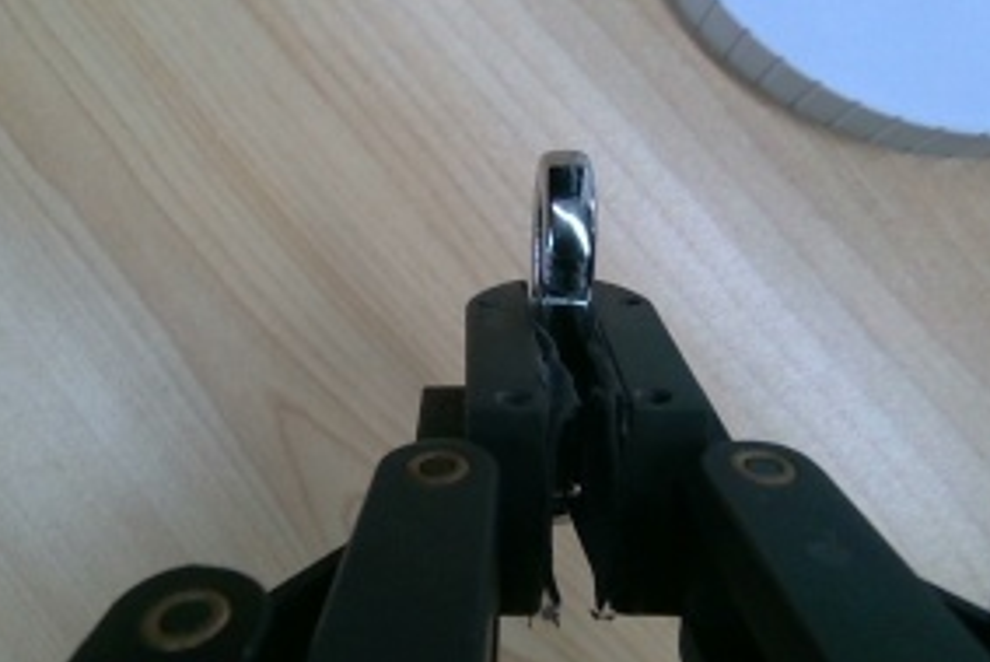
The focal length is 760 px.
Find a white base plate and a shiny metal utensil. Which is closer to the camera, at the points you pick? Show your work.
White base plate: at (795, 89), depth: about 18.2 cm
Shiny metal utensil: at (564, 229), depth: about 10.0 cm
Depths: 10.0 < 18.2
Answer: shiny metal utensil
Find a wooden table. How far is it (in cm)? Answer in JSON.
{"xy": [99, 197], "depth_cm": 19.1}
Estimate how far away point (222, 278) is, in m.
0.188
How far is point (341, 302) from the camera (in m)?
0.187
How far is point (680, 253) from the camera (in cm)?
18.7
